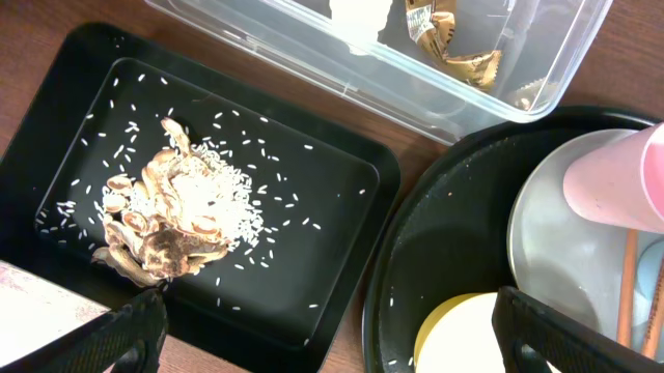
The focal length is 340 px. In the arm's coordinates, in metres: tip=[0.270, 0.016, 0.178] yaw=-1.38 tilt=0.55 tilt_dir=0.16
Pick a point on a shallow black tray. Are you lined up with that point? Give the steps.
Shallow black tray: pixel (443, 252)
Spot straight below the gripper: (326, 248)
Error right in the image: about 0.099 m
Error up in the image: about -0.003 m
Image right, in the arm's axes = (cos(yaw), sin(yaw)) = (cos(-1.38), sin(-1.38)) = (0.190, -0.982)
Image up, in the arm's axes = (-sin(yaw), cos(yaw)) = (0.982, 0.190)
Move = error right * image right + error up * image up = 0.099 * (0.190, -0.982) + (-0.003) * (0.982, 0.190) = (0.016, -0.098) m
New position = tip + move = (0.270, 0.016) + (0.016, -0.098) = (0.286, -0.082) m
Length of the move = sqrt(0.016^2 + (-0.098)^2) = 0.099 m
Lined up (within 0.02 m)? 0.099 >= 0.02, so no
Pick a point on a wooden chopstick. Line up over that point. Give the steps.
Wooden chopstick: pixel (624, 320)
Spot straight below the gripper: (326, 248)
Error right in the image: about 0.247 m
Error up in the image: about -0.058 m
Image right, in the arm's axes = (cos(yaw), sin(yaw)) = (cos(-1.38), sin(-1.38)) = (0.190, -0.982)
Image up, in the arm's axes = (-sin(yaw), cos(yaw)) = (0.982, 0.190)
Move = error right * image right + error up * image up = 0.247 * (0.190, -0.982) + (-0.058) * (0.982, 0.190) = (-0.010, -0.254) m
New position = tip + move = (0.270, 0.016) + (-0.010, -0.254) = (0.260, -0.238) m
Length of the move = sqrt((-0.010)^2 + (-0.254)^2) = 0.254 m
Lined up to begin with (within 0.02 m)? 0.254 >= 0.02, so no
